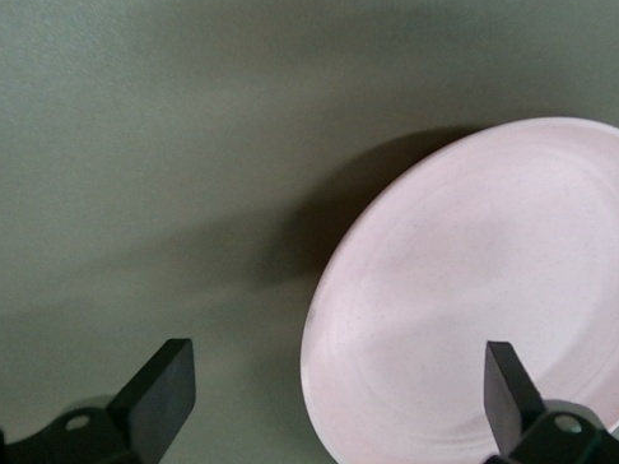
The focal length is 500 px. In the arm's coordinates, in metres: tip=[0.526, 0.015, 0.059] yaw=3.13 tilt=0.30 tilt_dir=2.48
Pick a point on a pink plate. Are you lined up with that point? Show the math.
Pink plate: pixel (541, 235)
Where the gripper would land: (320, 311)
Gap right in the picture: about 0.114 m
Gap up in the picture: about 0.013 m
Picture right, in the arm's axes = (cos(yaw), sin(yaw)) = (cos(3.13), sin(3.13)) = (-1.000, 0.012)
Picture up, in the arm's axes = (-sin(yaw), cos(yaw)) = (-0.012, -1.000)
Move = gap right * picture right + gap up * picture up = 0.114 * (-1.000, 0.012) + 0.013 * (-0.012, -1.000) = (-0.114, -0.012) m
New position = tip + move = (0.526, 0.015) + (-0.114, -0.012) = (0.412, 0.003) m
Length of the move = sqrt((-0.114)^2 + (-0.012)^2) = 0.115 m
Lined up (within 0.02 m)? 0.115 >= 0.02, so no
